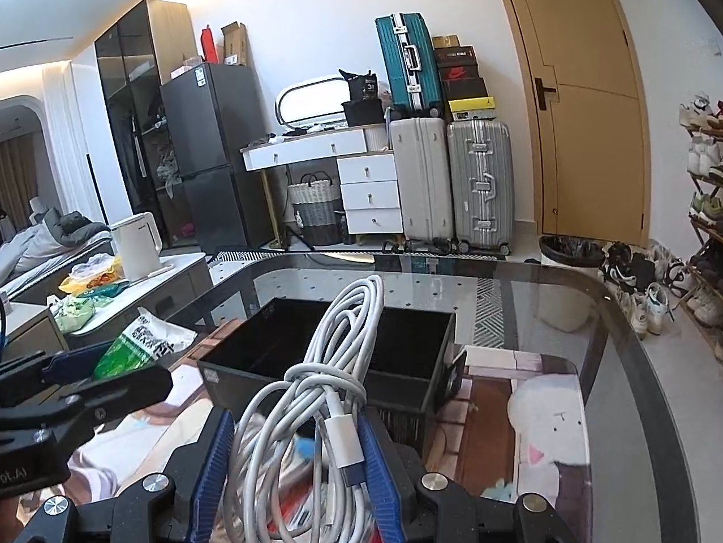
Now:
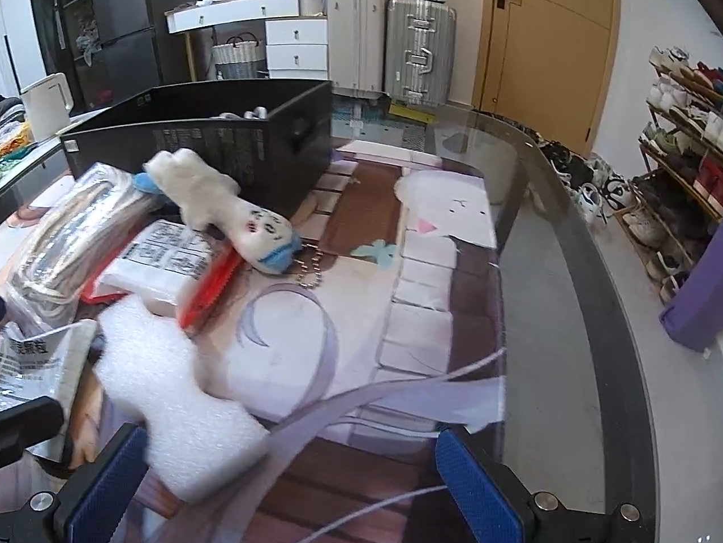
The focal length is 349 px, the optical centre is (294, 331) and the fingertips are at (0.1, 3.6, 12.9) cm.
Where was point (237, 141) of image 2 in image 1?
[394, 422]
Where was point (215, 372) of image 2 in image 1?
out of view
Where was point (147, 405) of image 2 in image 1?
out of view
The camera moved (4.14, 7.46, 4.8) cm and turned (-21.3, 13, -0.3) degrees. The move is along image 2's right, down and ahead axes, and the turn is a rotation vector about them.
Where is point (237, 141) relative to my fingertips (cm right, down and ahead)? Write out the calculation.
Match in image 1: (394, 422)
Lens distortion: too large to triangulate
Depth by eye ≈ 15.4 cm
Right of the camera ≈ -2.9 cm
Down from the camera ≈ -9.5 cm
From the fingertips = (right, down, depth) - fingertips = (-2.9, -9.5, 15.4) - (0.1, 3.6, 12.9) = (-3.0, -13.1, 2.5) cm
Would the fingertips close on that exact spot? no
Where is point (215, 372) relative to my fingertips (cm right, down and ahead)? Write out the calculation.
Match in image 1: out of view, so can't triangulate
Depth by eye ≈ 14.4 cm
Right of the camera = (x - centre x) · depth / focal length = (215 - 294) · 14.4 / 349 = -3.3 cm
Down from the camera = (y - centre y) · depth / focal length = (372 - 331) · 14.4 / 349 = 1.7 cm
From the fingertips = (right, down, depth) - fingertips = (-3.3, 1.7, 14.4) - (0.1, 3.6, 12.9) = (-3.4, -1.9, 1.5) cm
Would the fingertips close on that exact spot? no
